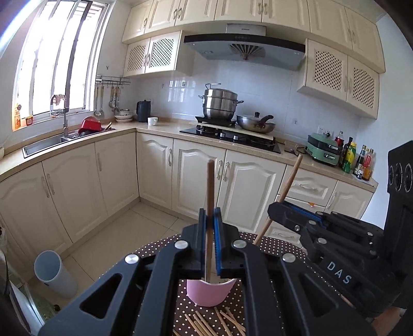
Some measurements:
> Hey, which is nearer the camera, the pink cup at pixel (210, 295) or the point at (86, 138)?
The pink cup at pixel (210, 295).
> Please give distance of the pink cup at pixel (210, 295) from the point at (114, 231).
Approx. 127.0 cm.
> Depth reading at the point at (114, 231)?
Approx. 112.0 cm.
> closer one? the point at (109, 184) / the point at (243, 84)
The point at (109, 184).
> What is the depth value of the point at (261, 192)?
Approx. 106.2 cm.
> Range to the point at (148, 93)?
Approx. 176.1 cm.
